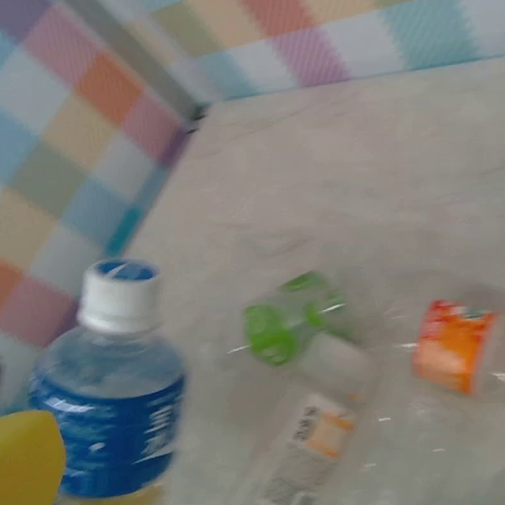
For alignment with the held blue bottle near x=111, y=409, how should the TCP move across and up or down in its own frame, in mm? Left by 77 mm, then down by 73 mm.
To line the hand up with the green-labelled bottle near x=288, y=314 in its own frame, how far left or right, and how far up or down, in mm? Left by 13 mm, then down by 162 mm.
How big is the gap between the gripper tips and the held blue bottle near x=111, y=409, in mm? 133 mm.
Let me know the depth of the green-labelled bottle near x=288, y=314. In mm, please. 415 mm.
